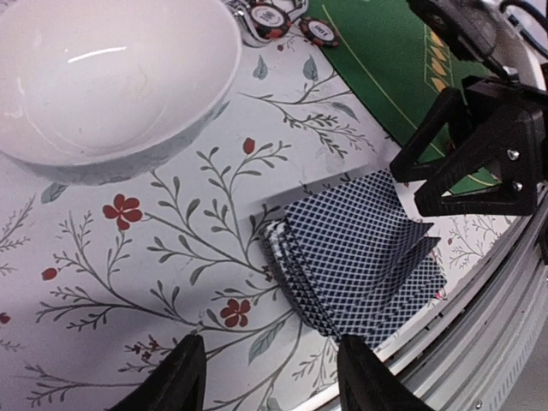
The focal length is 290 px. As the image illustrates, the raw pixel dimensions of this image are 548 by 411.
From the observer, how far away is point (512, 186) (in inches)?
5.06

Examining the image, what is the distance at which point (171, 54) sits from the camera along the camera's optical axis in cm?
13.7

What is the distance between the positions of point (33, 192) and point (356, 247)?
176 millimetres

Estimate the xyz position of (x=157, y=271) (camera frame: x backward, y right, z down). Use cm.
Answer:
(-13.3, -5.6, 3.4)

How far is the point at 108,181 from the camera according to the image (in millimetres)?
96

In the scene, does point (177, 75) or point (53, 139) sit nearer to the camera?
point (53, 139)

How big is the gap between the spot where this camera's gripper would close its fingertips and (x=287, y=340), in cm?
5.8

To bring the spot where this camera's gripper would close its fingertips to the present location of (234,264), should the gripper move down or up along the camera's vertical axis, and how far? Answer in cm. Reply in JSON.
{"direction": "up", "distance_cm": 1.9}

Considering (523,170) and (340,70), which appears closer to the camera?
(523,170)

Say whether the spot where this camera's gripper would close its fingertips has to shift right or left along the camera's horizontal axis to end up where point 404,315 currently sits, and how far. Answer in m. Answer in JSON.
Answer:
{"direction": "right", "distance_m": 0.071}

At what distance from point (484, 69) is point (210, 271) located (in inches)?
23.92

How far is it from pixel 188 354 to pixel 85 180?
2.62 inches

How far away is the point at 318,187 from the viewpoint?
18.3 cm

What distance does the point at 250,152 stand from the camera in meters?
0.173

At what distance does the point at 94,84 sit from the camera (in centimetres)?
13.6

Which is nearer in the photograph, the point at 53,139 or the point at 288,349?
the point at 53,139

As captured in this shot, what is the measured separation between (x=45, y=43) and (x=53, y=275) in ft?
0.375

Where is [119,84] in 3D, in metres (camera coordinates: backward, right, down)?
(-0.143, -0.087, -0.067)

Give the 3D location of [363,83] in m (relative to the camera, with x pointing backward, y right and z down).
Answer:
(-0.235, 0.081, -0.104)

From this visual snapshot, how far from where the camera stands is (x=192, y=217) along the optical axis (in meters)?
0.148

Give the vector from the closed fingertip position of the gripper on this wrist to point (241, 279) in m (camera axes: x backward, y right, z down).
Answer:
(-0.054, -0.016, -0.011)

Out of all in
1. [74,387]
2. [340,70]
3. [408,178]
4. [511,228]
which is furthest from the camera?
[511,228]

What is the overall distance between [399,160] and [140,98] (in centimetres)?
16.9

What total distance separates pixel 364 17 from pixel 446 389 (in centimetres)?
38.7

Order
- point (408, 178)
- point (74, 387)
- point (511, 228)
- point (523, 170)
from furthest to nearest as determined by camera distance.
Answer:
point (511, 228) → point (408, 178) → point (523, 170) → point (74, 387)

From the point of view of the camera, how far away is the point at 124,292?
0.405 ft

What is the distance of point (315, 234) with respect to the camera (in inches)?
5.76
